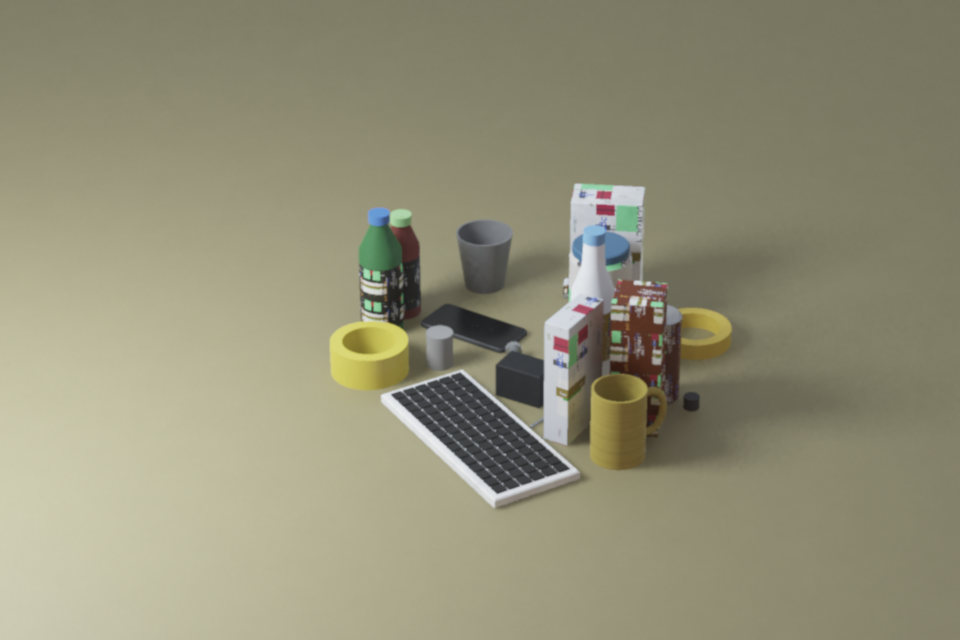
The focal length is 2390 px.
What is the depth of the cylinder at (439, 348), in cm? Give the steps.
Physical span: about 6.2 cm
Endpoints: (439, 326), (439, 370)
Span in the image = 370 - 326 = 44 px
Depth = focal length * physical span / span in the image = 2390 * 6.2 / 44 = 336.8 cm
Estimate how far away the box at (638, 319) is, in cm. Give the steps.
Physical span: about 12.6 cm
Endpoints: (636, 376), (640, 281)
Span in the image = sqrt((640 - 636)^2 + (376 - 281)^2) = 95 px
Depth = focal length * physical span / span in the image = 2390 * 12.6 / 95 = 317.0 cm
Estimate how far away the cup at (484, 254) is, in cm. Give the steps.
Physical span: about 11.4 cm
Endpoints: (484, 219), (484, 293)
Span in the image = 293 - 219 = 74 px
Depth = focal length * physical span / span in the image = 2390 * 11.4 / 74 = 368.2 cm
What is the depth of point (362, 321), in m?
3.441
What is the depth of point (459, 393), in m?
3.275
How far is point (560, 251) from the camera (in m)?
3.664
